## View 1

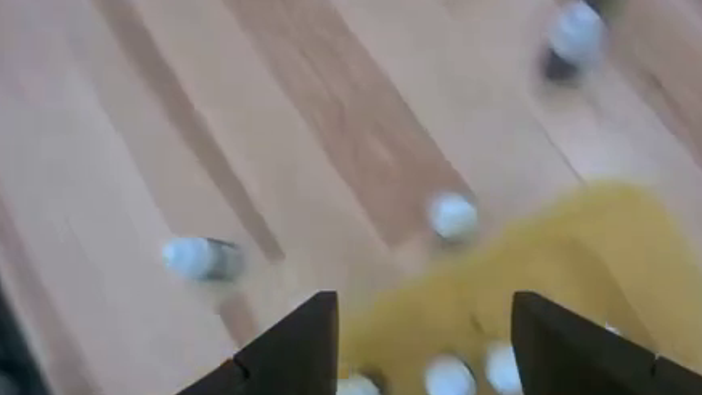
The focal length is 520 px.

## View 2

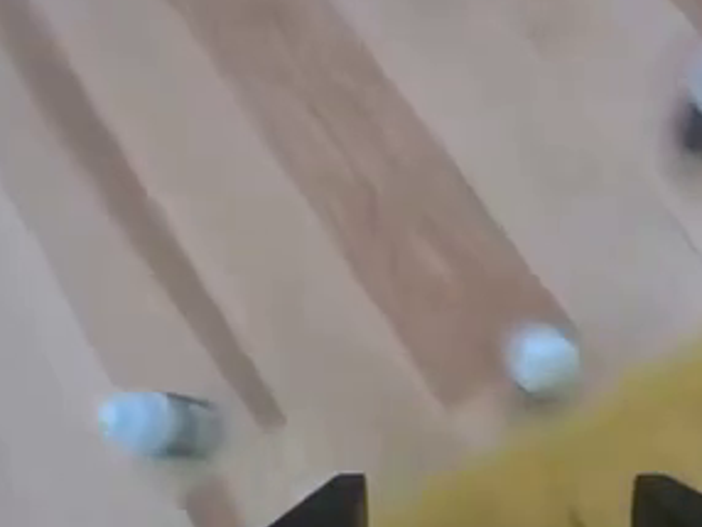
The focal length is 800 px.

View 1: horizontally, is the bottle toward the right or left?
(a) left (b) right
a
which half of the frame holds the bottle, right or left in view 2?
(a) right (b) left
b
